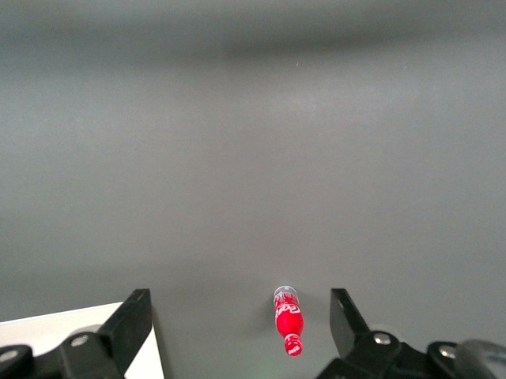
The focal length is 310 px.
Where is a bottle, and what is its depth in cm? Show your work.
Pixel: (288, 320)
Endpoints: (275, 322), (303, 320)
Size in the image = √((303 - 275)² + (322 - 320)²) = 28 px
Physical size ≈ 5.3 cm
Distance from the camera = focal length · physical size / size in the image = 310 · 5.3 / 28 = 58.7 cm
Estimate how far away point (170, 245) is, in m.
0.663
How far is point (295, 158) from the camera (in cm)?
64.6
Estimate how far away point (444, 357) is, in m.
0.087
